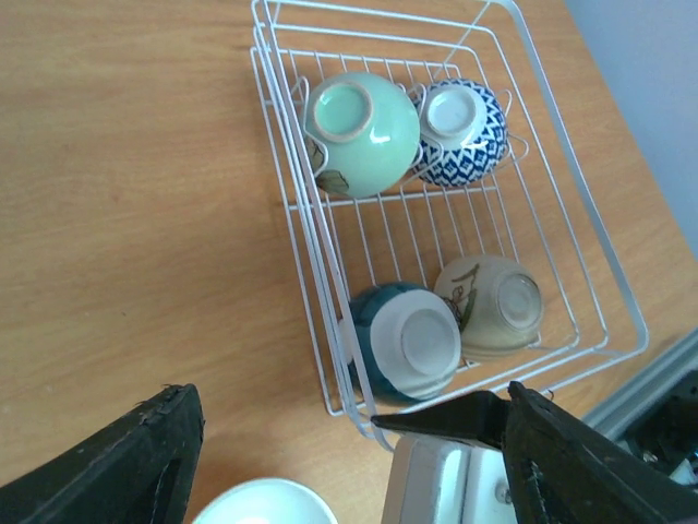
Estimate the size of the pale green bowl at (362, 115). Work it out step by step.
Actual span ≈ 10.5 cm
Opposite edges: (362, 73), (362, 197)
Span in pixels = 197 - 73 = 124 px
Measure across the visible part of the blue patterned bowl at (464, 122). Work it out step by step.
Actual span ≈ 10.4 cm
Opposite edges: (459, 78), (462, 184)
Span in pixels = √((462 - 459)² + (184 - 78)²) = 106 px
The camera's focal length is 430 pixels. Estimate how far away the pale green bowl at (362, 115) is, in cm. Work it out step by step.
Depth = focal length · actual span / span in pixels = 430 · 10.5 / 124 = 36.4 cm
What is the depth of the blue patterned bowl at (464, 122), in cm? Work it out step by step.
Depth = focal length · actual span / span in pixels = 430 · 10.4 / 106 = 42.2 cm
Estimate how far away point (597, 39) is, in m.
0.766
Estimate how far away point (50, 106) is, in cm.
35.3
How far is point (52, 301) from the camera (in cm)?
31.4
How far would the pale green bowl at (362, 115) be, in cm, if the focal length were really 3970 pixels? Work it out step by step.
Depth = focal length · actual span / span in pixels = 3970 · 10.5 / 124 = 336.2 cm
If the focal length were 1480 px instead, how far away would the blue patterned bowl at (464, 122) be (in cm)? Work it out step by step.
Depth = focal length · actual span / span in pixels = 1480 · 10.4 / 106 = 145.2 cm
